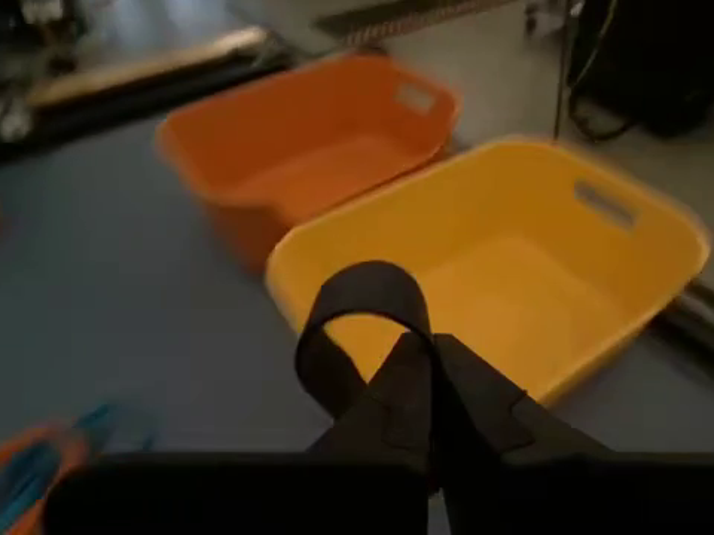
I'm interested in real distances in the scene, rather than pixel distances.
How far does the point at column 610, row 149 sit from the point at column 698, row 199?
=> 405 millimetres
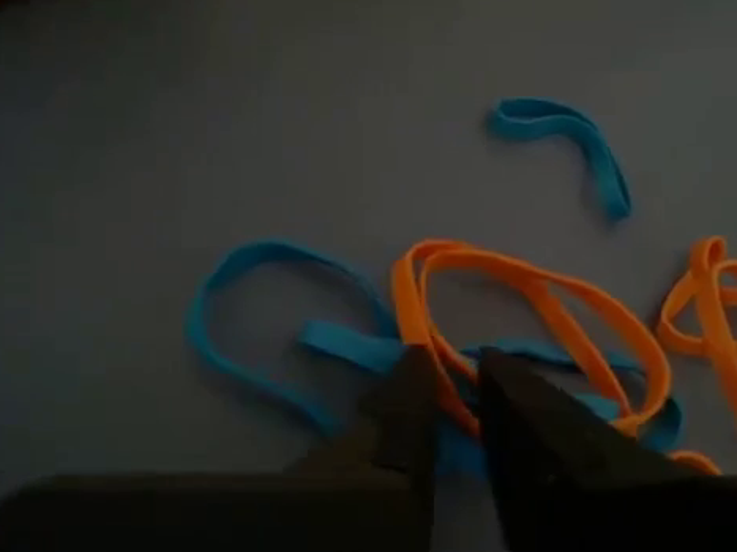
How far does the point at column 19, row 429 sit from the point at column 187, row 410?
=> 29 millimetres
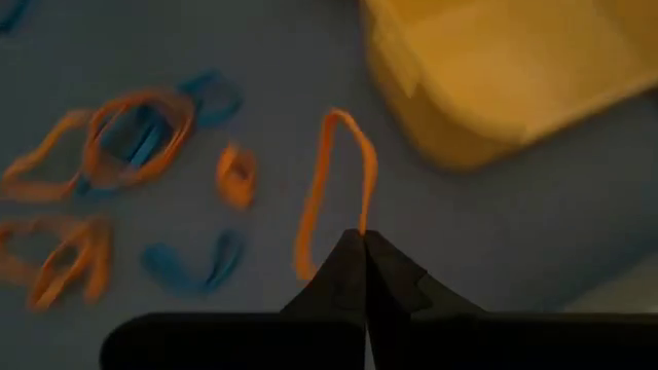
How far does the point at column 34, row 336 sit from the point at column 192, row 233?
=> 102 millimetres
